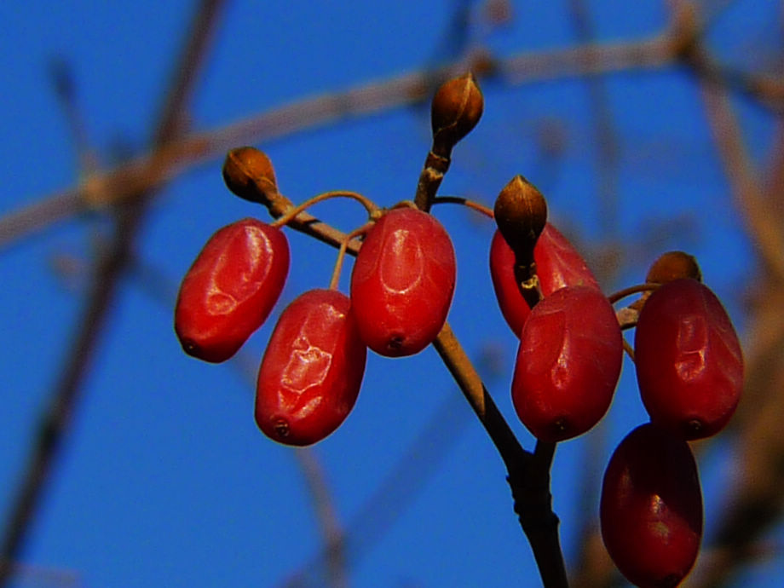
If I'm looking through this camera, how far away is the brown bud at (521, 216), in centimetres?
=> Approximately 17.5 centimetres.
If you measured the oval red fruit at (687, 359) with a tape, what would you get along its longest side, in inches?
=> Approximately 0.6 inches.
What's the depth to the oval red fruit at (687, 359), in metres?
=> Approximately 0.175 metres.
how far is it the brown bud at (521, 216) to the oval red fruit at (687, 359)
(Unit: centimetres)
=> Approximately 2.0 centimetres.
